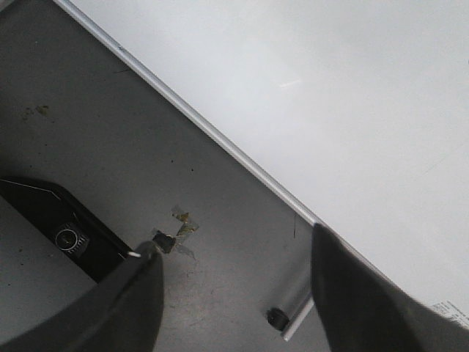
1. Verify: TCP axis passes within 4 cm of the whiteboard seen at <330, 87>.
No.
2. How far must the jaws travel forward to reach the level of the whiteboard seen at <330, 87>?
257 mm.
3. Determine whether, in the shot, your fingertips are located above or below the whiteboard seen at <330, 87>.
Below.
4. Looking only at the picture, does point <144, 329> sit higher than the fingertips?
No.
